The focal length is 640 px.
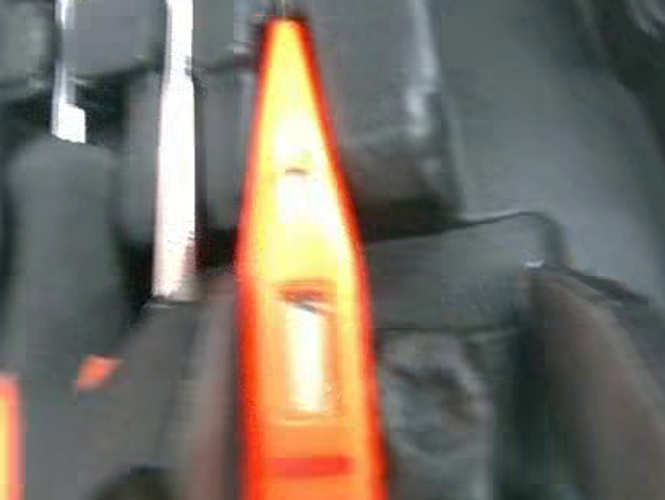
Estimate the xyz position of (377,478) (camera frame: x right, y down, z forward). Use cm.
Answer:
(0.6, 3.0, 8.6)

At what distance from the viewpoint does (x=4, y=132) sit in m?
0.112

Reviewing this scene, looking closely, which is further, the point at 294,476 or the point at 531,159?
the point at 531,159

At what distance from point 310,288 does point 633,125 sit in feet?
0.212

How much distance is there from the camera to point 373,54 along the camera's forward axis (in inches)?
4.05

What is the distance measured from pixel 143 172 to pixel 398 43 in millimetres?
47

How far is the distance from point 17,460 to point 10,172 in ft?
0.154

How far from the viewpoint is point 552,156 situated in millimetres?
113

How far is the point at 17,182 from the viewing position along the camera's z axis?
0.353 feet

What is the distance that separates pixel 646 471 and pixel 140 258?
0.077 meters

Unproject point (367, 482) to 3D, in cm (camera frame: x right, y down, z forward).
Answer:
(0.5, 3.0, 8.4)

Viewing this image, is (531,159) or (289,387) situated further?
(531,159)

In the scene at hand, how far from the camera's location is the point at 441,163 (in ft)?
0.328

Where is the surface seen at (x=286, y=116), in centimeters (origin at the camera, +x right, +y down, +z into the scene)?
(-0.7, -2.1, 10.0)

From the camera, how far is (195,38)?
0.109 m

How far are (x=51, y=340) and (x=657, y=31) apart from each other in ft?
0.344

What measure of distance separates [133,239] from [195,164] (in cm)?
1.6

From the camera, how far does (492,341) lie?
0.320ft

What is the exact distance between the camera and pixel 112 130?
11.4cm

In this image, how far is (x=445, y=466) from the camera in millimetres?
88
